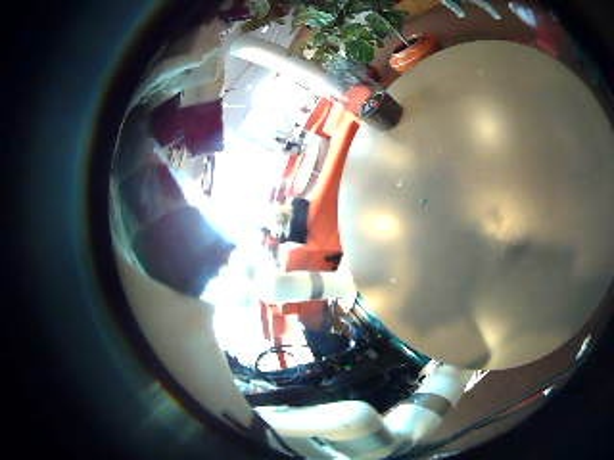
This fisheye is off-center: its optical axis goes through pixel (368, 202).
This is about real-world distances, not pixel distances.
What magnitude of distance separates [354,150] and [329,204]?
57.6 centimetres

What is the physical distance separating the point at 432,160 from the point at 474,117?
0.14m

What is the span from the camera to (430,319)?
20.7 cm

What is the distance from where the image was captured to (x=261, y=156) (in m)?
3.69

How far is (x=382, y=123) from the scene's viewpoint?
417 millimetres

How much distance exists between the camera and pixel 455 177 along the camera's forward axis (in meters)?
0.25

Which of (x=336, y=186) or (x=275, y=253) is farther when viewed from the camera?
(x=275, y=253)

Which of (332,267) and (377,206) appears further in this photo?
(332,267)

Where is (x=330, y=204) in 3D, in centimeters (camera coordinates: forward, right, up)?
(105.6, -28.3, -1.2)

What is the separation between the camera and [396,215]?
0.34 m

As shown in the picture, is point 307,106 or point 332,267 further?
point 307,106

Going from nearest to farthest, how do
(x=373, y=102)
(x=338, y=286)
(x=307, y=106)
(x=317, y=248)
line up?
(x=373, y=102), (x=338, y=286), (x=317, y=248), (x=307, y=106)

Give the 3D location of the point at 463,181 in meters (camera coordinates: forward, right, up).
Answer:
(0.240, 0.179, 0.040)

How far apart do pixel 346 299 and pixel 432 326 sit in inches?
14.06

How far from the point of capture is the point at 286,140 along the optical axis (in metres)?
3.99

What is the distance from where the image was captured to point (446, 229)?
245mm

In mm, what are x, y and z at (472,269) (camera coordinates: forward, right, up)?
(189, 171, -110)

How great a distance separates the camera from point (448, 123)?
0.944 feet

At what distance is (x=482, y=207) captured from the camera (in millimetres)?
204

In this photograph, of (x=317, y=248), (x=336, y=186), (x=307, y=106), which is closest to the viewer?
(x=336, y=186)

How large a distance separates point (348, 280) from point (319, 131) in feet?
9.27

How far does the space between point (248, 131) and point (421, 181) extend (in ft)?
17.31

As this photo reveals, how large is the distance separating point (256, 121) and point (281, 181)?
226.6 centimetres
